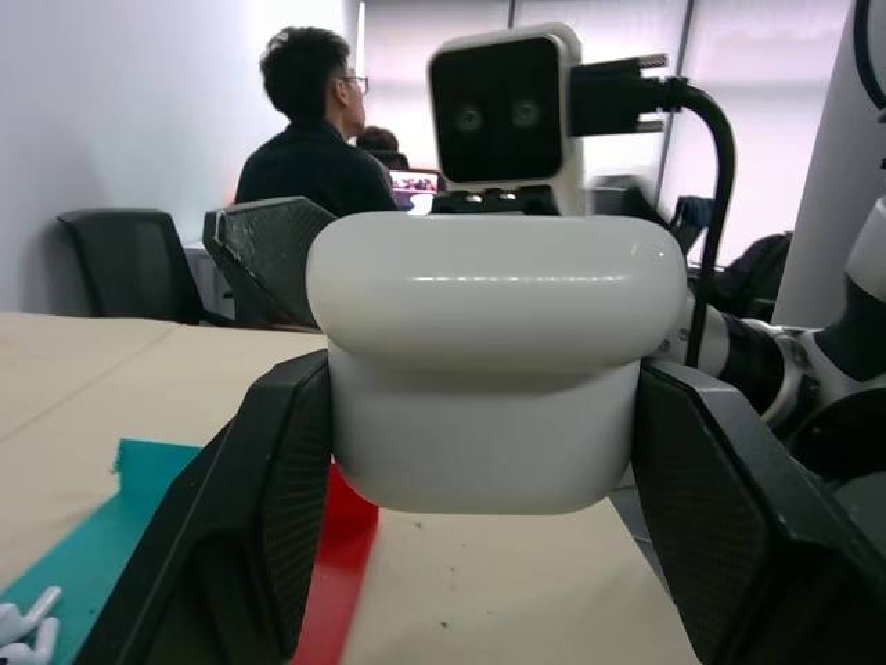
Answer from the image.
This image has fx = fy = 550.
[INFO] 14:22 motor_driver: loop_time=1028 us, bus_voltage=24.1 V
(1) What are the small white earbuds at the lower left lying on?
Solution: A teal surface
(2) In this image, is the white case at 492,362 narrower than 27 mm?
Solution: no
(3) How far into the scene is the white case at 492,362, counting from the camera? [mm]
Solution: The camera sees the white case at 492,362 at a depth of 78 mm.
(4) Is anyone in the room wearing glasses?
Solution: Yes, a person with dark hair is wearing glasses.
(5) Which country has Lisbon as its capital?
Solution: Portugal
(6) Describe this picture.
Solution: Black gripper jaws hold a glossy white case with its lid open above a pale table, with a robot arm and a seated person in the background.
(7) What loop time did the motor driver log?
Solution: The logged loop time was 1028 us.
